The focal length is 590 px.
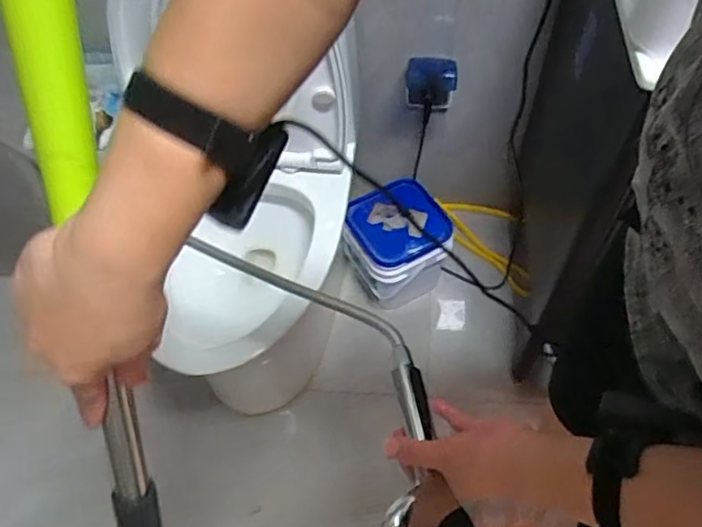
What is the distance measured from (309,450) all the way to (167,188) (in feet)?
3.641

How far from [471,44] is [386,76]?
7.82 inches

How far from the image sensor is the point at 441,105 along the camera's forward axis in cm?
139.7

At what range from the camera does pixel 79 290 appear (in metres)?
0.327

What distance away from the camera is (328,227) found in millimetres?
1285

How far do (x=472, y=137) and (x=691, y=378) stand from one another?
115.2cm

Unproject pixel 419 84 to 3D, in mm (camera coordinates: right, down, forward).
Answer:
(145, -370, 1223)

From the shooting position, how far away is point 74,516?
4.339 feet

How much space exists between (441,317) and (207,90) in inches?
52.89

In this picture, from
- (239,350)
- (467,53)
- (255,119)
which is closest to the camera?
(255,119)

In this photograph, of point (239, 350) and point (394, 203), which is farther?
point (394, 203)

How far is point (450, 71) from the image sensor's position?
1.203 meters

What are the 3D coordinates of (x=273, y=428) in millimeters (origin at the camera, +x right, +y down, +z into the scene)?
(-172, 369, 1320)

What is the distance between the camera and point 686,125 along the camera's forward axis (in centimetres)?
24.9

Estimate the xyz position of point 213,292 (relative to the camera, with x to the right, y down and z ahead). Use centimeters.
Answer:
(-22.5, 4.9, 99.0)

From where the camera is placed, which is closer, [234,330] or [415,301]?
[234,330]

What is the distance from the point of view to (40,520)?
1.297 metres

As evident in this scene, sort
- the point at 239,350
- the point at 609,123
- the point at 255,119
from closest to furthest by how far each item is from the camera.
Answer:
1. the point at 255,119
2. the point at 239,350
3. the point at 609,123

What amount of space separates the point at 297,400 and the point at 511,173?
2.781 feet

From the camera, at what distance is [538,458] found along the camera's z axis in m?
0.454

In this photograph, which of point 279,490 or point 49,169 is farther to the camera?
point 279,490

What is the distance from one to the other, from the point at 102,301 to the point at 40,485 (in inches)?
49.02

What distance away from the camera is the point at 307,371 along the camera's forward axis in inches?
54.10
